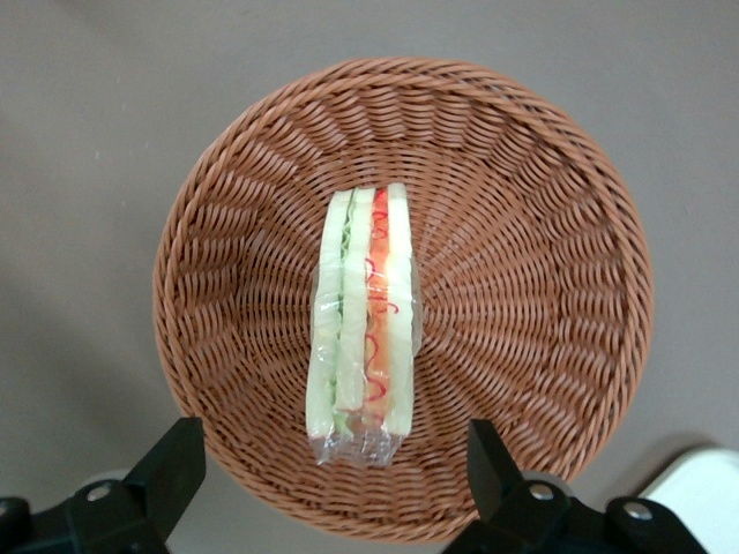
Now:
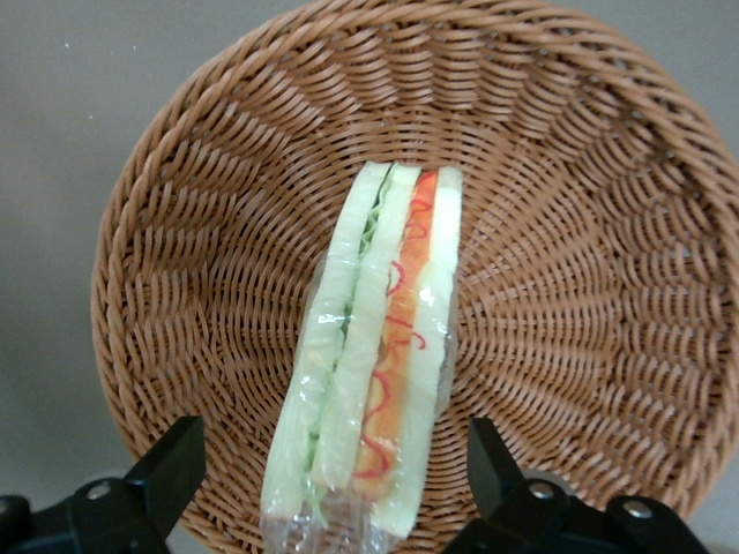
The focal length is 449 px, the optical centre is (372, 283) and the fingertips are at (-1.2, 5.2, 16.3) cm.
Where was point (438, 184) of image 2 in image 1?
[389, 197]
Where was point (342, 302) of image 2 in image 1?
[335, 293]
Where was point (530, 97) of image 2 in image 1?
[442, 121]
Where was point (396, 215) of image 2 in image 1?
[363, 225]
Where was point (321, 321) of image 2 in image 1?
[323, 308]
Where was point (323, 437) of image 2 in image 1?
[339, 380]
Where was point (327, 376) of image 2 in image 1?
[334, 342]
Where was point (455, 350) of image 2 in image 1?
[423, 312]
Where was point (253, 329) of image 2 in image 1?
[277, 336]
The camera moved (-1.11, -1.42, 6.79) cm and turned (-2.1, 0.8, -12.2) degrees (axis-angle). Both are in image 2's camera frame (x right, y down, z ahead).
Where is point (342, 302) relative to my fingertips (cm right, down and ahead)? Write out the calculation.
Same point in image 1: (335, 293)
Lens distortion: small
With the camera's turn undone = (335, 293) rotated by (2.1, -0.8, 12.2) degrees = (329, 268)
Disparity in y = 268 − 302 = -34 px
Pixels from centre = 268 − 283 = -15 px
Depth = (focal length × move down − pixels from centre × move ahead) / disparity = (449 × (-1.42) − (-15) × 6.79) / (-34) = (-637.58 − (-101.85)) / (-34) = -535.73 / (-34) = 15.8 cm
Right of the camera = (x − centre x) × depth / focal length = (342 − 372) × 15.8 / 449 = -1.1 cm
Down from the camera = (y − centre y) × depth / focal length = (302 − 283) × 15.8 / 449 = 0.7 cm
Offset = (right, down, depth) − fingertips = (-1.1, 0.7, 15.8) − (-1.2, 5.2, 16.3) = (0.1, -4.5, -0.5) cm
Would the fingertips close on that exact spot? no
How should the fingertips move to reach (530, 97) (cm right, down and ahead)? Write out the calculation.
Same point in image 1: (442, 121)
Lens distortion: small
With the camera's turn undone = (442, 121) rotated by (2.1, -0.8, 12.2) degrees = (471, 121)
Disparity in x = 471 − 530 = -59 px
Pixels from centre = 471 − 372 = 99 px
Depth = (focal length × move right − pixels from centre × move ahead) / disparity = (449 × (-1.11) − 99 × 6.79) / (-59) = (-498.39 − 672.21) / (-59) = -1170.6 / (-59) = 19.8 cm
Right of the camera = (x − centre x) × depth / focal length = (530 − 372) × 19.8 / 449 = 7.0 cm
Down from the camera = (y − centre y) × depth / focal length = (97 − 283) × 19.8 / 449 = -8.2 cm
Offset = (right, down, depth) − fingertips = (7.0, -8.2, 19.8) − (-1.2, 5.2, 16.3) = (8.2, -13.4, 3.5) cm
Would the fingertips close on that exact spot? no
